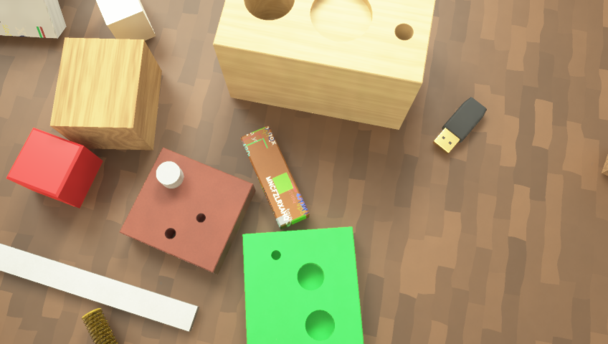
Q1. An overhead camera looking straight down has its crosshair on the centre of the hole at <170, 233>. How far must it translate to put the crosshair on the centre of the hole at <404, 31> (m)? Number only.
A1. 0.17

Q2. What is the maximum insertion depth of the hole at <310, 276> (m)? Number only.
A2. 0.01

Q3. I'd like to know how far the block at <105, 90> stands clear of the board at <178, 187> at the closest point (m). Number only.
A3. 0.01

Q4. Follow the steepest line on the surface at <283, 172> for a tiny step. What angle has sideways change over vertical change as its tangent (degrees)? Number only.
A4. 90

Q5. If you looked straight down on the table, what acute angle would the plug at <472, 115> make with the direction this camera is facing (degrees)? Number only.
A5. 42

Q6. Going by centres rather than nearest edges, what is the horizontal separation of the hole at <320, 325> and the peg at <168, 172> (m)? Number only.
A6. 0.12

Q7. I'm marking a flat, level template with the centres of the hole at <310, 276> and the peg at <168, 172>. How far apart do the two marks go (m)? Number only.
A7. 0.10

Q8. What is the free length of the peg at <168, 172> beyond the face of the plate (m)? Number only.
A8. 0.01

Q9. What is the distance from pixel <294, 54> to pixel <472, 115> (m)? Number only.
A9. 0.13

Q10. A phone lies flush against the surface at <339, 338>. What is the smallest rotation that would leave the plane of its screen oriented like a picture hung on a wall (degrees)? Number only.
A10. 90

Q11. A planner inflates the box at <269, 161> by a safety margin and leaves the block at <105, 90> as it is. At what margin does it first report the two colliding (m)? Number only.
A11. 0.06

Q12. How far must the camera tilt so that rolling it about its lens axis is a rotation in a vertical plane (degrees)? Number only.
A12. 74

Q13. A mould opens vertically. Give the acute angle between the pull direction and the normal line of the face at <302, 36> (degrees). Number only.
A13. 0

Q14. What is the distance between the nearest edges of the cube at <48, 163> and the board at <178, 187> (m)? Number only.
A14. 0.04

